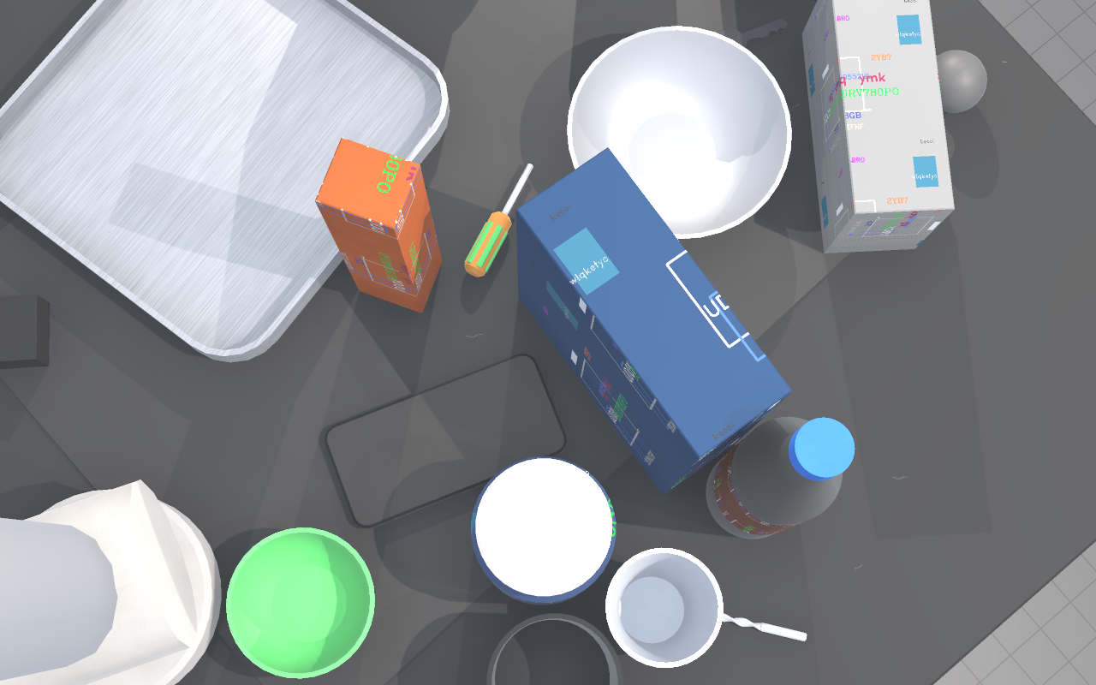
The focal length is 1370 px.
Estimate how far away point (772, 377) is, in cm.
72.1
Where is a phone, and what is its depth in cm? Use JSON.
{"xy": [443, 440], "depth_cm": 90.2}
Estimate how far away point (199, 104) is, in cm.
95.4
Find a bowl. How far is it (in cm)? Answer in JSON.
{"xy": [686, 125], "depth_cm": 95.5}
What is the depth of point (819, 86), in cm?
92.7
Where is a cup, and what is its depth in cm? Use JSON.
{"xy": [664, 607], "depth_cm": 88.7}
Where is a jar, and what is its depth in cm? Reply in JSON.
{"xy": [543, 530], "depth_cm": 80.0}
